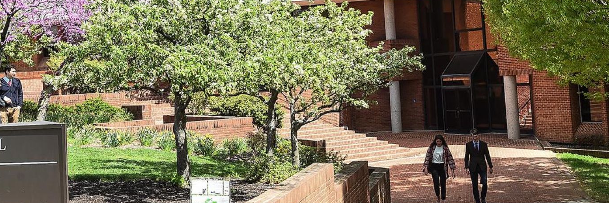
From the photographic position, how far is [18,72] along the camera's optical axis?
117 ft

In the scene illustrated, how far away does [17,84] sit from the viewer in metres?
12.6

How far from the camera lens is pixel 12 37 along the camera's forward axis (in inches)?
626

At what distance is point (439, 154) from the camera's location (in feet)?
43.5

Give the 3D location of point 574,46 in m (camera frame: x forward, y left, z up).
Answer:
(10.55, -4.00, 0.81)

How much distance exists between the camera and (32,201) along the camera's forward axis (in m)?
5.72

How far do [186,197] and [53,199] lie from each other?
3221mm

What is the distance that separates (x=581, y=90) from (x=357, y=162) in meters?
14.4

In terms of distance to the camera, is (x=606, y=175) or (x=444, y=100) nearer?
(x=606, y=175)

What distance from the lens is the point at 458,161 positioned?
2071 cm

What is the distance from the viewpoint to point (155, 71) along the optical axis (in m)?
8.38

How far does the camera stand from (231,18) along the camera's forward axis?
359 inches

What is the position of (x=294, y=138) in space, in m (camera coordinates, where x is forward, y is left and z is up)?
(13.88, 0.20, -0.72)

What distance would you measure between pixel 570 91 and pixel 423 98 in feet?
24.3

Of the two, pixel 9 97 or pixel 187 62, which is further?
pixel 9 97

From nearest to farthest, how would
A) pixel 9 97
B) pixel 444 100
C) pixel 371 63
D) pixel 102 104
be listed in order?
pixel 9 97, pixel 371 63, pixel 102 104, pixel 444 100

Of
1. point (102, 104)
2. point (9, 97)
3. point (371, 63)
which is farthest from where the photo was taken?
point (102, 104)

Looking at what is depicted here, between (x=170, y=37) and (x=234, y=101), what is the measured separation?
42.4 ft

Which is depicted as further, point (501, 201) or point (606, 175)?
point (606, 175)

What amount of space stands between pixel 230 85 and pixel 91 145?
802cm

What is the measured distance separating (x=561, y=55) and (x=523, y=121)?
19250 millimetres

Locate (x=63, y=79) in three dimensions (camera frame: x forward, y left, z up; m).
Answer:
(9.07, 3.08, 0.28)

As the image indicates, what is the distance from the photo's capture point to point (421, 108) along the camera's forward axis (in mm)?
30949
